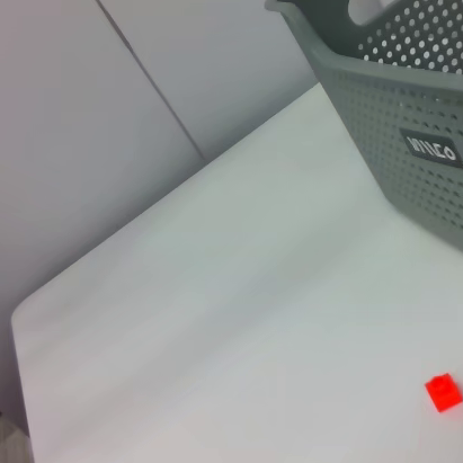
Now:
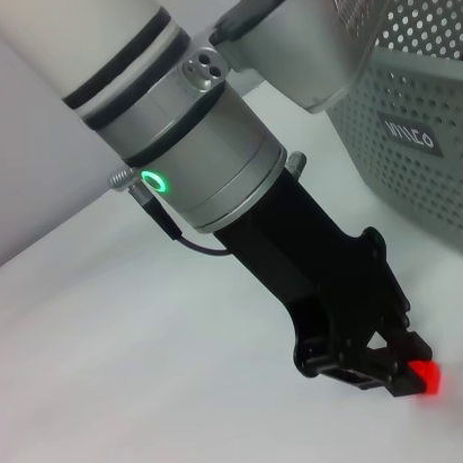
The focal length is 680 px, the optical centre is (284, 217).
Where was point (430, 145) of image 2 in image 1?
[452, 158]
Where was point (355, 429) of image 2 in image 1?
[388, 433]
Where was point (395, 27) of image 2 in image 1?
[412, 51]
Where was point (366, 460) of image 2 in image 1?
[400, 461]
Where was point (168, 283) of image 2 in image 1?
[199, 302]
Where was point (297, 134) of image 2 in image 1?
[319, 156]
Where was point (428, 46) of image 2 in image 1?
[445, 68]
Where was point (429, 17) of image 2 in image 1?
[445, 40]
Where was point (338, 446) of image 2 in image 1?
[372, 450]
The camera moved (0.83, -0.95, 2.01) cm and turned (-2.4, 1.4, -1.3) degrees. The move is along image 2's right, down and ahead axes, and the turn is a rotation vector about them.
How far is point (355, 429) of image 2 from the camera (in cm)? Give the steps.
Same point in image 1: (388, 433)
Lens distortion: small
With the camera's turn undone = (388, 433) rotated by (2.4, -1.4, 1.3) degrees = (365, 403)
Parallax in y = 403 - 429 = -26 px
Pixels from centre = 403 - 217 = 186 px
Depth = (focal length · move down - pixels from centre · move ahead) / parallax = (680 · (-0.95) - 186 · 2.01) / (-26) = (-646 - 373.86) / (-26) = -1019.86 / (-26) = 39.2 cm
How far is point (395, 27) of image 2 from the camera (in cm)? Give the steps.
Same point in image 1: (412, 51)
Lens distortion: small
With the camera's turn undone = (412, 51) rotated by (2.4, -1.4, 1.3) degrees = (400, 24)
Parallax in x = 400 - 395 = 5 px, too small to triangulate
Estimated depth ≈ 56.1 cm
